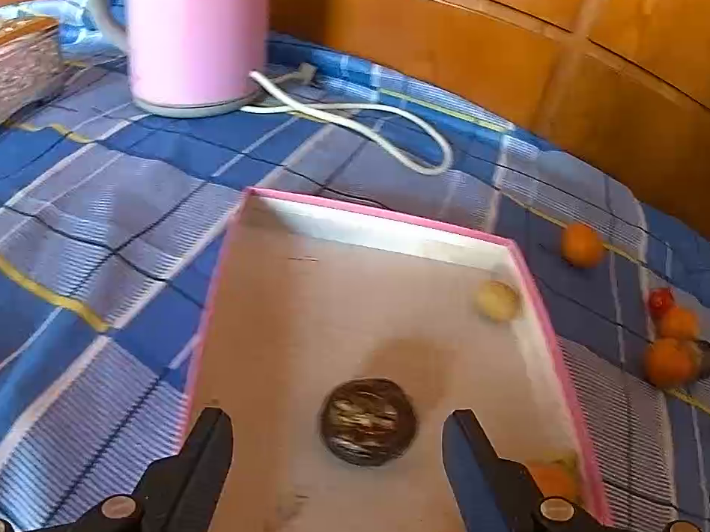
(1) What's the depth of the dark round fruit in this frame?
A) 37.4 centimeters
B) 4.9 centimeters
C) 19.0 centimeters
D) 9.6 centimeters
Solution: C
(2) Could a parallel gripper set to 2.4 centimeters close around the dark round fruit?
A) No
B) Yes
Solution: A
